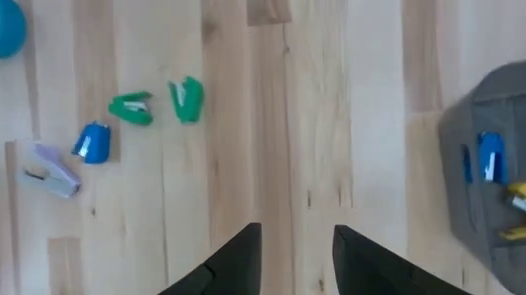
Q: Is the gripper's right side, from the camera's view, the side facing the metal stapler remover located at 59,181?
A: no
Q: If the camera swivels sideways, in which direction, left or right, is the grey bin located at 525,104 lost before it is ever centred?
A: left
